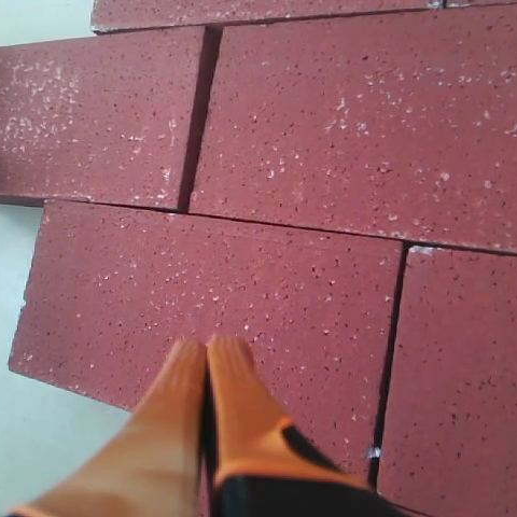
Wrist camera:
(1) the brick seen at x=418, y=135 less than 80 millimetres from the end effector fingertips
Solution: No
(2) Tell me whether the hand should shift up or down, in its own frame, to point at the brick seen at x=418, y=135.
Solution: Up
